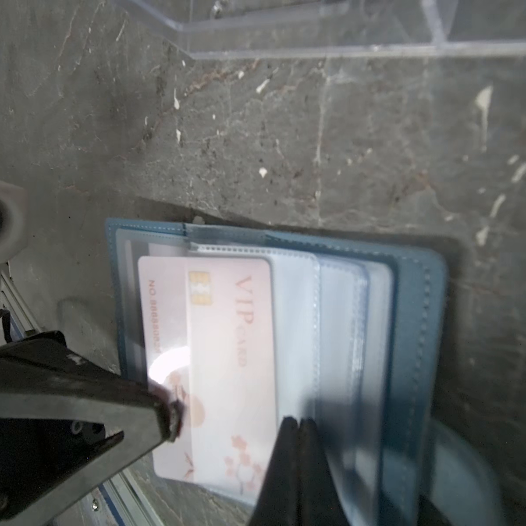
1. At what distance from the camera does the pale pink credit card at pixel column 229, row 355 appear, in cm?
~10.2 cm
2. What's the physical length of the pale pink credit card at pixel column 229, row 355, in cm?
~8.6 cm
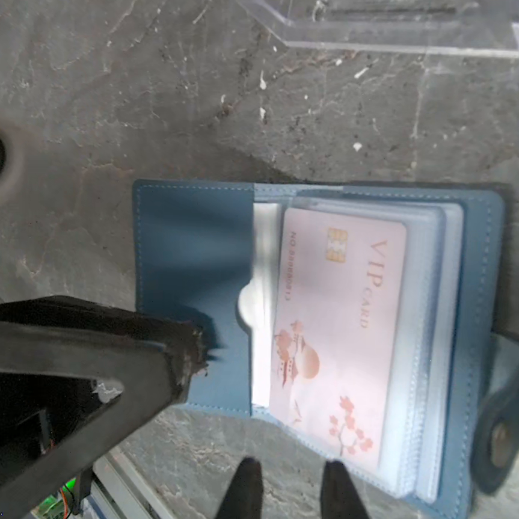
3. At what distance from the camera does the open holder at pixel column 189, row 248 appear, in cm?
~18.6 cm
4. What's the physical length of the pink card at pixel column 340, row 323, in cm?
~8.6 cm
